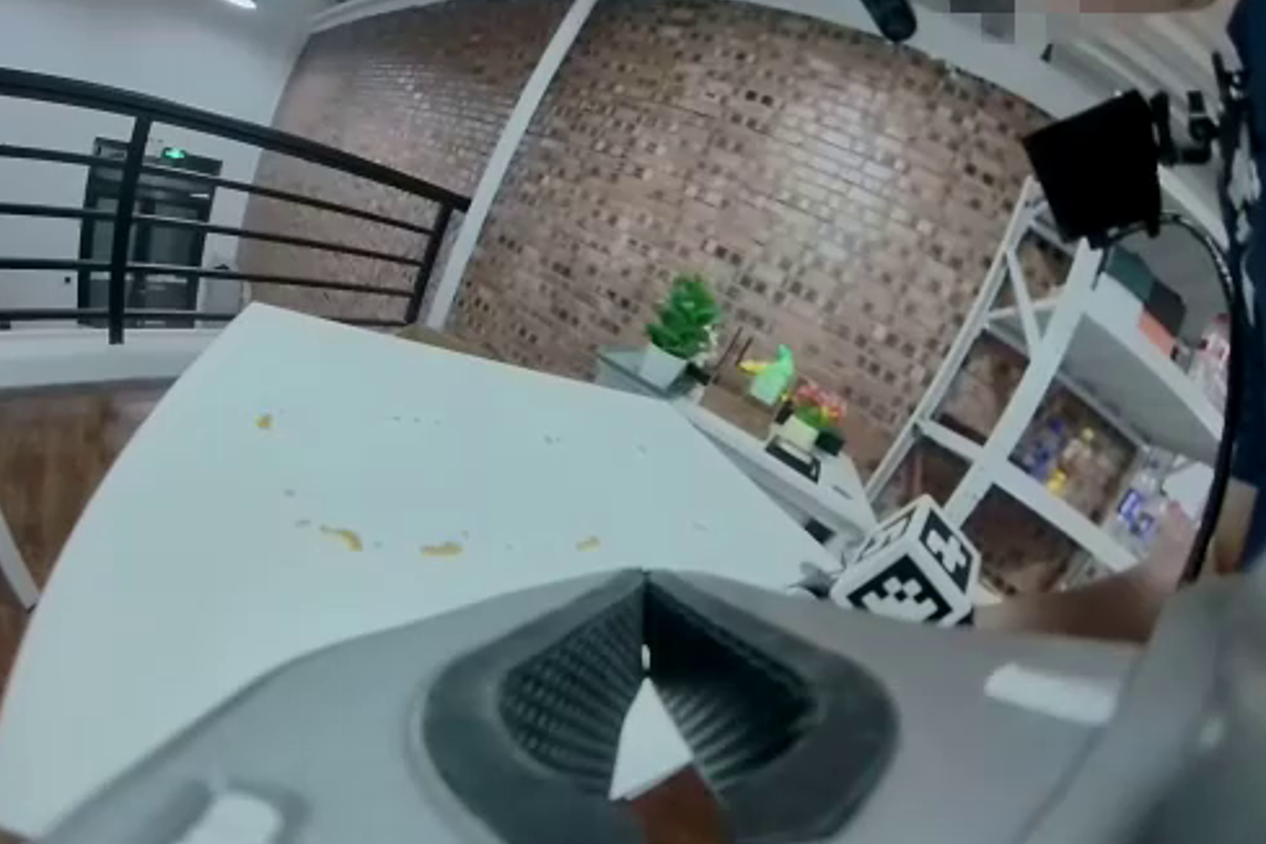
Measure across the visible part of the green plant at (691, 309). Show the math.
True size ≈ 17.2 cm
Edges: (668, 350), (706, 286)
Size in pixels = √((706 - 668)² + (350 - 286)²) = 74 px
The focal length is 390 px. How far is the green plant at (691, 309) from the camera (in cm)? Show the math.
Depth = focal length · true size / size in pixels = 390 · 17.2 / 74 = 90.6 cm
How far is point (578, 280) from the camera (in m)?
1.742
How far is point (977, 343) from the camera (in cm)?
107.5
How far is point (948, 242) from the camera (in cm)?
110.9
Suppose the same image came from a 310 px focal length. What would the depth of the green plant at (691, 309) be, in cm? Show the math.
Depth = focal length · true size / size in pixels = 310 · 17.2 / 74 = 72.1 cm
